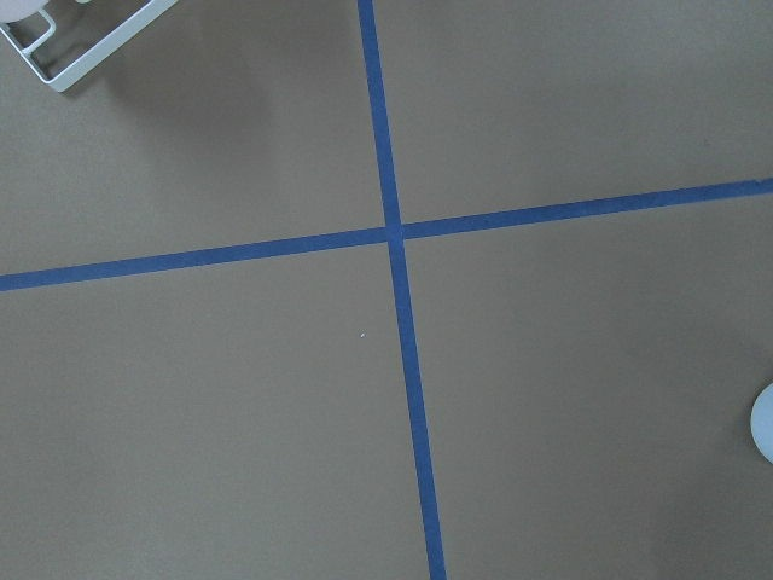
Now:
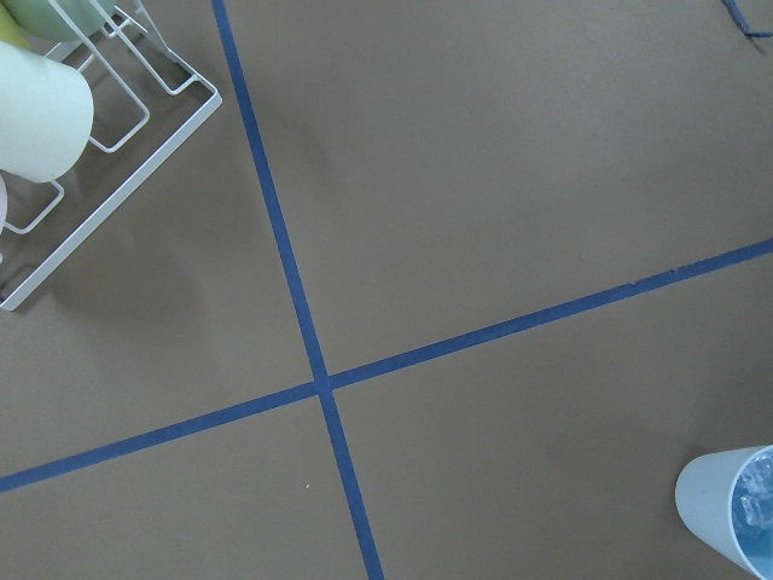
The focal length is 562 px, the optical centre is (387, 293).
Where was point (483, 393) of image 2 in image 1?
[567, 271]
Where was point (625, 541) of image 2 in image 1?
[684, 448]
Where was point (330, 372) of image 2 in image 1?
[404, 220]
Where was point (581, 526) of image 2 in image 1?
[643, 424]
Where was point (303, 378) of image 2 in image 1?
[374, 222]
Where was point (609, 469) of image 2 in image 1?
[685, 373]
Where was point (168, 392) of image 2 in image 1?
[225, 211]
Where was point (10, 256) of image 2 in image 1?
[64, 28]
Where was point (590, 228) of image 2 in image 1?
[724, 110]
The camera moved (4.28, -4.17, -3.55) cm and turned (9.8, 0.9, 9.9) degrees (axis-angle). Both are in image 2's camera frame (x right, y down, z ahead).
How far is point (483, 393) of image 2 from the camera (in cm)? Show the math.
Same point in image 1: (567, 271)
Lens distortion: small
Without the rotation = (567, 271) rotated by (-9.8, -0.9, -9.9) degrees = (560, 337)
Disparity in x = 560 - 483 = 77 px
Pixels from centre = 560 - 387 = 173 px
Depth = (focal length * move right - pixels from centre * move ahead) / disparity = (562 * 4.28 - 173 * (-3.55)) / 77 = (2405.36 - (-614.15)) / 77 = 3019.51 / 77 = 39.2 cm
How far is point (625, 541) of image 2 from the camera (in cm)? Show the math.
Same point in image 1: (684, 448)
Lens distortion: small
Without the rotation = (684, 448) rotated by (-9.8, -0.9, -9.9) degrees = (721, 498)
Disparity in x = 721 - 625 = 96 px
Pixels from centre = 721 - 387 = 334 px
Depth = (focal length * move right - pixels from centre * move ahead) / disparity = (562 * 4.28 - 334 * (-3.55)) / 96 = (2405.36 - (-1185.7)) / 96 = 3591.06 / 96 = 37.4 cm
